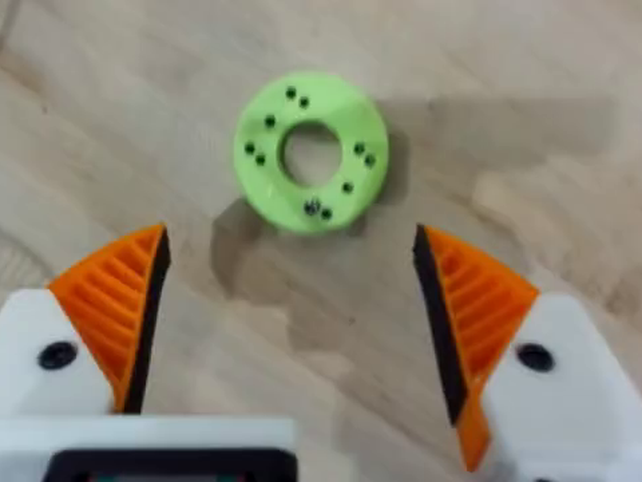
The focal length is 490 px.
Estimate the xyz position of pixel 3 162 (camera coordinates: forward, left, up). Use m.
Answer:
(0.310, 0.210, 0.052)

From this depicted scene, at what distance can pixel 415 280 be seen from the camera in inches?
12.10

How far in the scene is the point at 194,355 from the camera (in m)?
0.322

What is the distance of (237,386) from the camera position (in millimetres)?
323

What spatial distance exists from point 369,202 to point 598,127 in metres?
0.138

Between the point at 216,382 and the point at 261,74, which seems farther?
the point at 216,382

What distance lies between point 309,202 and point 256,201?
3.1 centimetres

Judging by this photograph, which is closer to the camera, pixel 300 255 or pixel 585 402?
pixel 585 402

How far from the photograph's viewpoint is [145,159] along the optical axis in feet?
1.000

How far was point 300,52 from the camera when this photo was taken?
29.1 cm

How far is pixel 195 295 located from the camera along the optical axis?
316mm

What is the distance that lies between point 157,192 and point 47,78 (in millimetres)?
101

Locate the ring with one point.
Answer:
(312,150)

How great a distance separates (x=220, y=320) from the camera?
0.318 m

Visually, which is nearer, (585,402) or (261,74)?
(585,402)

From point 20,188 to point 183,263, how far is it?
0.120 m

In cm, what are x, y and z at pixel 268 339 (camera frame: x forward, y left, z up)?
(31.8, 3.5, -6.4)

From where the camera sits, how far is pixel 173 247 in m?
0.312
